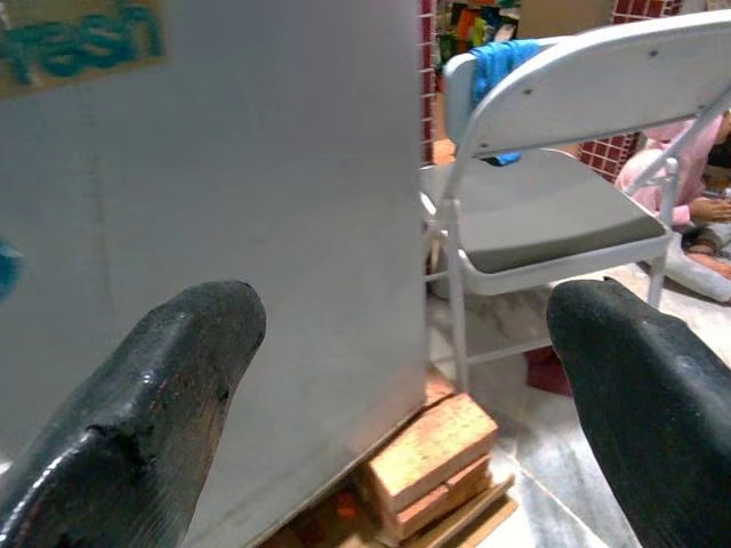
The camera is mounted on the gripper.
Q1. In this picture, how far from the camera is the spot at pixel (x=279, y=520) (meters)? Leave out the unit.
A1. 0.643

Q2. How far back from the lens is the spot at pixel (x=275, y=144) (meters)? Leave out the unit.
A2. 0.396

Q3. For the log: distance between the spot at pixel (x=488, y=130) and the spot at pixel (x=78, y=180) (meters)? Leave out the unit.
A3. 0.494

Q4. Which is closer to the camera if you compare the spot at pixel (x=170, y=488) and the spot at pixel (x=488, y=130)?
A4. spot at pixel (x=170, y=488)

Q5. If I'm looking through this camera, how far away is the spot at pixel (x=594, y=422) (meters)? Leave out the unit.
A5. 0.083

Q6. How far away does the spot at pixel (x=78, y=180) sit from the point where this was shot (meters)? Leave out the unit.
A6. 0.312

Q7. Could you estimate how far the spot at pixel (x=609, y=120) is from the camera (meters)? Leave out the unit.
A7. 0.665

